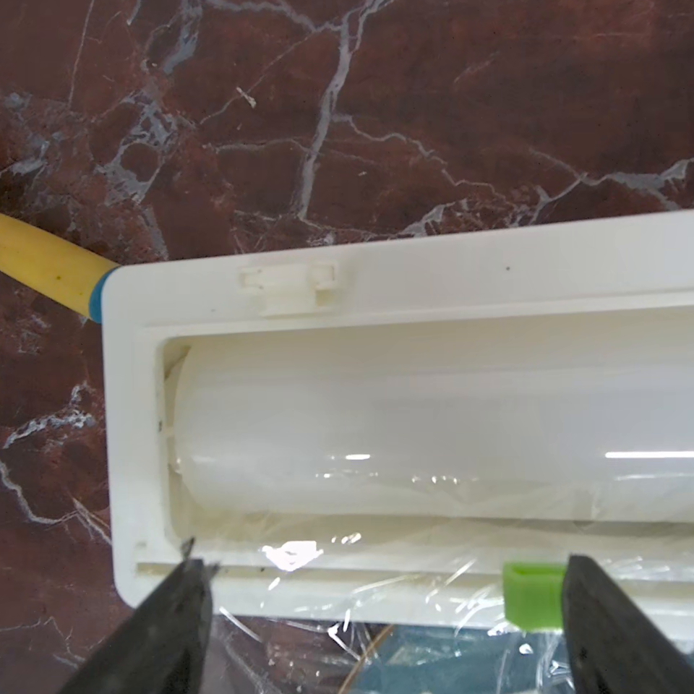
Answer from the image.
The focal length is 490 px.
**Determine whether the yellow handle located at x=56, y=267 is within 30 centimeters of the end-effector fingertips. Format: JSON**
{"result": true}

